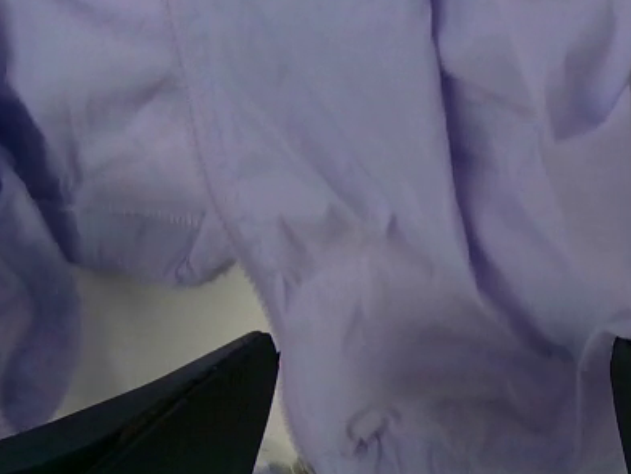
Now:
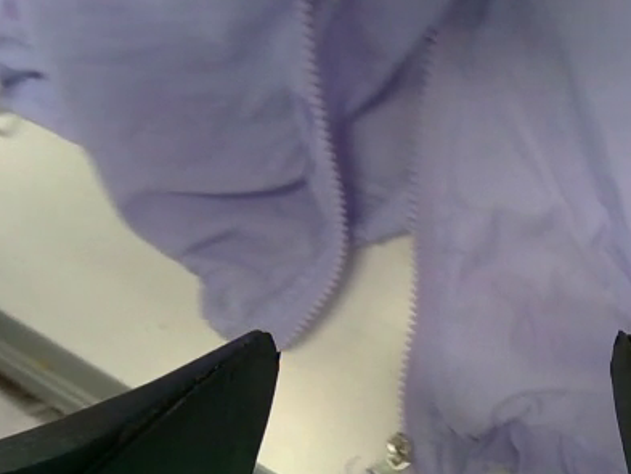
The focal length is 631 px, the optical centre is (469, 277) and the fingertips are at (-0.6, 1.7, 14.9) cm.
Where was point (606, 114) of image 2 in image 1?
[333, 98]
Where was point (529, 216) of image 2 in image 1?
[314, 220]
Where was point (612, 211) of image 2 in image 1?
[392, 196]
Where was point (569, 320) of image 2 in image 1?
[403, 319]
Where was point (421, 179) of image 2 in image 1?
[219, 203]
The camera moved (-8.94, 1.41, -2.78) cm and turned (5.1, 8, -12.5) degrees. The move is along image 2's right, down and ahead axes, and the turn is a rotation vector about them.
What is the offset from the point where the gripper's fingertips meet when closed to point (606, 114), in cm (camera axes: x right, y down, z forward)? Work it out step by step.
Match in image 1: (333, 98)
Lens distortion: small
With the camera's turn undone = (333, 98) rotated by (-5.1, -8, 12.5) degrees = (280, 117)
Disparity in x = 280 - 606 = -326 px
Pixels from centre = 280 - 469 = -189 px
Depth = (focal length * move right - pixels from centre * move ahead) / disparity = (631 * (-8.94) - (-189) * (-2.78)) / (-326) = (-5641.14 - 525.42) / (-326) = -6166.56 / (-326) = 18.9 cm
Right of the camera = (x - centre x) * depth / focal length = (606 - 469) * 18.9 / 631 = 4.1 cm
Down from the camera = (y - centre y) * depth / focal length = (114 - 277) * 18.9 / 631 = -4.9 cm
From the fingertips = (right, down, depth) - fingertips = (4.1, -4.9, 18.9) - (-0.6, 1.7, 14.9) = (4.7, -6.6, 4.0) cm
Between the fingers? no
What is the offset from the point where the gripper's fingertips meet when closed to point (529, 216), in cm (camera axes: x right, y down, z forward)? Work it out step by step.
Match in image 1: (314, 220)
Lens distortion: small
With the camera's turn undone = (314, 220) rotated by (-5.1, -8, 12.5) degrees = (229, 232)
Disparity in x = 229 - 529 = -300 px
Pixels from centre = 229 - 469 = -240 px
Depth = (focal length * move right - pixels from centre * move ahead) / disparity = (631 * (-8.94) - (-240) * (-2.78)) / (-300) = (-5641.14 - 667.2) / (-300) = -6308.34 / (-300) = 21.0 cm
Right of the camera = (x - centre x) * depth / focal length = (529 - 469) * 21.0 / 631 = 2.0 cm
Down from the camera = (y - centre y) * depth / focal length = (216 - 277) * 21.0 / 631 = -2.0 cm
From the fingertips = (right, down, depth) - fingertips = (2.0, -2.0, 21.0) - (-0.6, 1.7, 14.9) = (2.6, -3.7, 6.1) cm
Between the fingers? no
